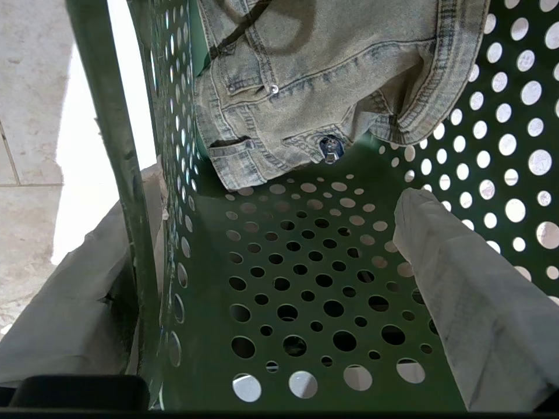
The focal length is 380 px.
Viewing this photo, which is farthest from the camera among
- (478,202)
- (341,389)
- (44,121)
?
(44,121)

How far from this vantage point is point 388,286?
10.75 inches

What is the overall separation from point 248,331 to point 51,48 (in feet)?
1.206

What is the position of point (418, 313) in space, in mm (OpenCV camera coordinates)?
(90, 68, 252)

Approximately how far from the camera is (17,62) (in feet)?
1.259

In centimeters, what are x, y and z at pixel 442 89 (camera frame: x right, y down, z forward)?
(11.0, -8.1, 26.6)

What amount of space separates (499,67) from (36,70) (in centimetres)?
43.3

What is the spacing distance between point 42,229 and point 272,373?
0.429 meters

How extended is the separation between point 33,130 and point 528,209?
1.596 feet

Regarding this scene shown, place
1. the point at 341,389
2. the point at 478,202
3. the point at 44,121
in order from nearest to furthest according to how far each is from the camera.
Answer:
the point at 341,389, the point at 478,202, the point at 44,121

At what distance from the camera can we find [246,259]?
28.3cm

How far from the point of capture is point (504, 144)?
0.854 feet

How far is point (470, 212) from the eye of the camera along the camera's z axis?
0.954ft

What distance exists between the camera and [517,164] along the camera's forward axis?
25.3cm

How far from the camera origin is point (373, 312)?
25.5 centimetres

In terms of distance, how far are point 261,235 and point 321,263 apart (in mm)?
54

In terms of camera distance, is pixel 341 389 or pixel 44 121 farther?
pixel 44 121

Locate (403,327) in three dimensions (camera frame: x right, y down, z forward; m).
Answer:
(0.078, 0.075, 0.243)

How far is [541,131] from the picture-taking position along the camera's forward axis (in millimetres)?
235

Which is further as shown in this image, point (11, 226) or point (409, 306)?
point (11, 226)

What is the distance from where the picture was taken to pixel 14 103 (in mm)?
403

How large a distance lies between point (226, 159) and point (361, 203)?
12.9 cm

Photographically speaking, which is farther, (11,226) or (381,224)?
(11,226)
